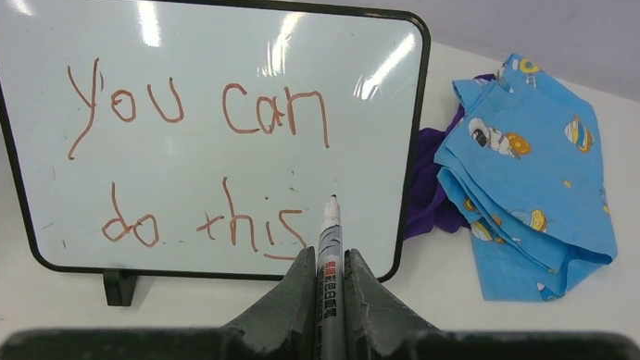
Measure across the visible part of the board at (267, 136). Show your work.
True size ≈ 29.5 cm
Edge pixels: (2, 127), (412, 142)
Size in pixels = √((412 - 2)² + (142 - 127)²) = 410 px
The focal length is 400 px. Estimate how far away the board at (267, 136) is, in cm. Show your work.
Depth = focal length × true size / size in pixels = 400 × 29.5 / 410 = 28.8 cm
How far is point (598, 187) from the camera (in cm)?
45.6
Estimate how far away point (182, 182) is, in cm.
30.3
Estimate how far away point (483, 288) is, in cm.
38.7
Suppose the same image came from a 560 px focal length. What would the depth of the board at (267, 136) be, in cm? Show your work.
Depth = focal length × true size / size in pixels = 560 × 29.5 / 410 = 40.3 cm
